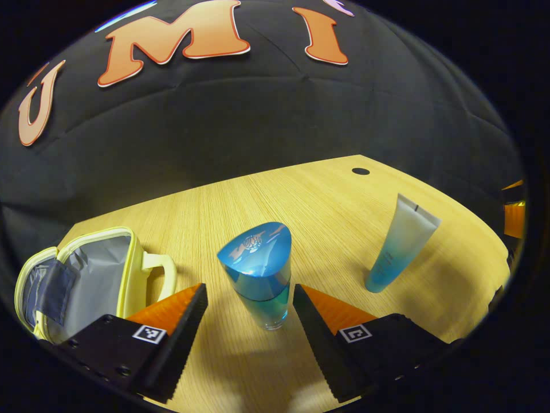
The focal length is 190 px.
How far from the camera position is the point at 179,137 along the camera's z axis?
1.217ft

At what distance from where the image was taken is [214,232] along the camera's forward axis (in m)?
0.303

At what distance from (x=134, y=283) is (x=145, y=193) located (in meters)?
0.382

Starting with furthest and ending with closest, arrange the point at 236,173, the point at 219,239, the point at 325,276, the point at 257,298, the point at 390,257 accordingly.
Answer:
the point at 236,173, the point at 219,239, the point at 325,276, the point at 390,257, the point at 257,298

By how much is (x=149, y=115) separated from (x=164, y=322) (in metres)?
0.451

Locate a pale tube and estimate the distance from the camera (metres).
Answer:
[399, 244], 0.133 metres

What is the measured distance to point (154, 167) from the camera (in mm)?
395

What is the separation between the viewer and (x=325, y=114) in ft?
1.487

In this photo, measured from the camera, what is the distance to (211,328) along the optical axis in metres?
0.154

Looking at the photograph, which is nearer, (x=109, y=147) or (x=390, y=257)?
(x=390, y=257)

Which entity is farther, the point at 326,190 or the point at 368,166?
the point at 368,166

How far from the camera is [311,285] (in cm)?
20.3

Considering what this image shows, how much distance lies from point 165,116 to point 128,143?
0.406 ft

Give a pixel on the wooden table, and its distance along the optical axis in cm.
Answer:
(296, 201), 37.0 cm

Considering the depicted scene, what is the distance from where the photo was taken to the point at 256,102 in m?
0.379

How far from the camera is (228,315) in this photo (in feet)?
0.558

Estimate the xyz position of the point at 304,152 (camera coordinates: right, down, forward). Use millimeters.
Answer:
(91, -179, 518)

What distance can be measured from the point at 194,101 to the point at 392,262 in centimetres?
48.8

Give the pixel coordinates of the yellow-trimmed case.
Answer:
(78, 281)

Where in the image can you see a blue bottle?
(259, 272)

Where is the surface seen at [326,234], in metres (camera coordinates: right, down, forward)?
(0.082, 0.050, 0.280)
